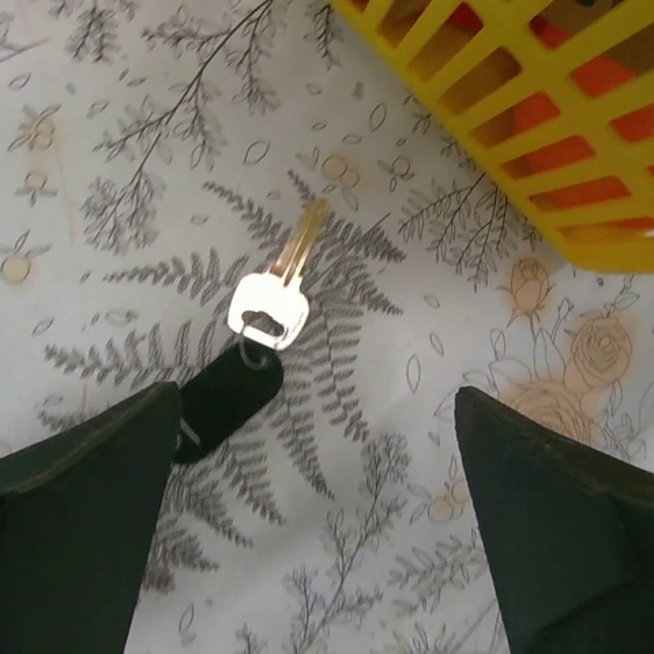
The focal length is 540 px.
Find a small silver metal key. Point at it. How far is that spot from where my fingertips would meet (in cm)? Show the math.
Where the fingertips would meet: pixel (315, 396), depth ≈ 14.9 cm
Small silver metal key: pixel (269, 293), depth ≈ 17.7 cm
Forward = object depth - fingertip depth = 17.7 - 14.9 = 2.8 cm
Right of the fingertips ≈ -1.6 cm
Down from the fingertips ≈ -3.1 cm
Total distance = √(forward² + right² + down²) = √(2.8² + (-1.6)² + (-3.1)²) = 4.5 cm
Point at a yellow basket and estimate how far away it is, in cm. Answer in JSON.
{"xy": [438, 57], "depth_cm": 16.7}
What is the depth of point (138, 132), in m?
0.17
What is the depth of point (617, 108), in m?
0.12
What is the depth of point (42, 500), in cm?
7.9
